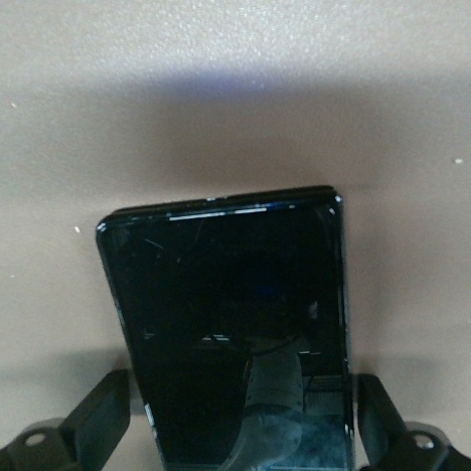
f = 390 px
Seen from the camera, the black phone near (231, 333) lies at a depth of 123 mm.
